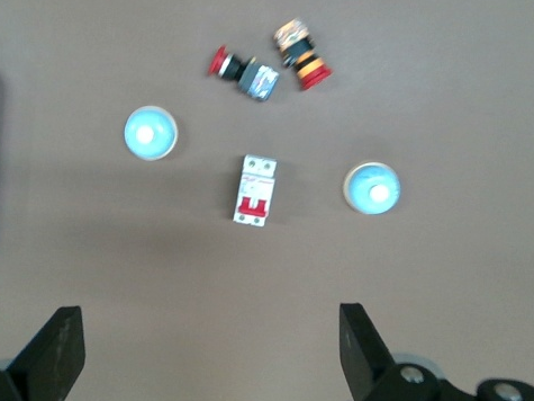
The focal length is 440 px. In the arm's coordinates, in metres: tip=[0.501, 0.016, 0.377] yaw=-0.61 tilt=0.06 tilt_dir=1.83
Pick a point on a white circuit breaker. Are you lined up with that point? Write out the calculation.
White circuit breaker: pixel (256, 192)
Spot straight below the gripper: (239, 184)
Offset right in the image ≈ 0.018 m
Offset up in the image ≈ -0.008 m
Image right, in the arm's axes = (cos(yaw), sin(yaw)) = (cos(-0.61), sin(-0.61)) = (0.820, -0.573)
Image up, in the arm's axes = (-sin(yaw), cos(yaw)) = (0.573, 0.820)
Move = offset right · image right + offset up · image up = 0.018 · (0.820, -0.573) + (-0.008) · (0.573, 0.820) = (0.010, -0.017) m
New position = tip + move = (0.501, 0.016) + (0.010, -0.017) = (0.511, -0.001) m
Length of the move = √(0.010² + (-0.017)²) = 0.01972 m
Lined up (within 0.02 m)? 0.01972 < 0.02, so yes
